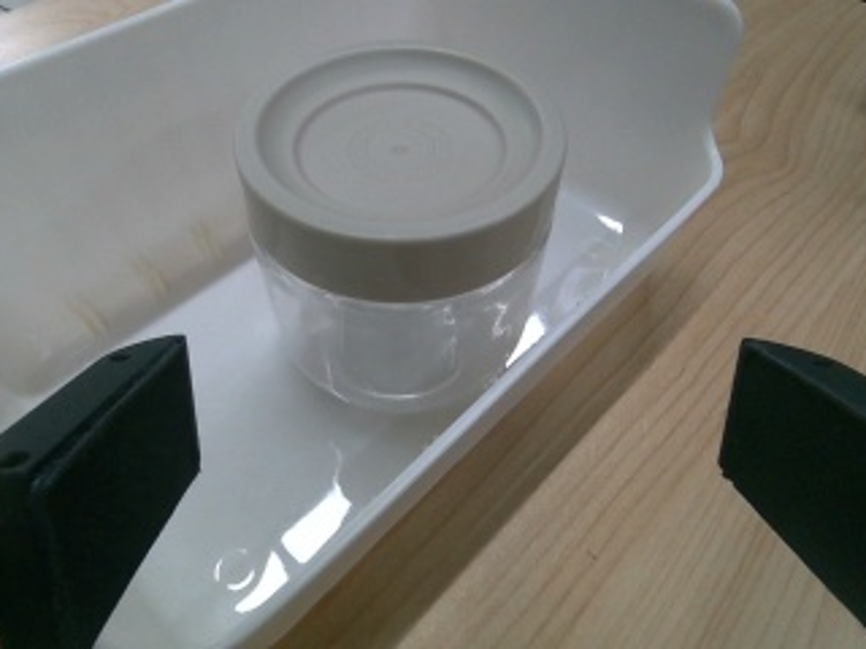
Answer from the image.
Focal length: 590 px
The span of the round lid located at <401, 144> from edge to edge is 6.9 centimetres.
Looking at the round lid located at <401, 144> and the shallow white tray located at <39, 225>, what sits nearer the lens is the round lid.
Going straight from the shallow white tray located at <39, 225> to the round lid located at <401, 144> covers 11.7 centimetres.
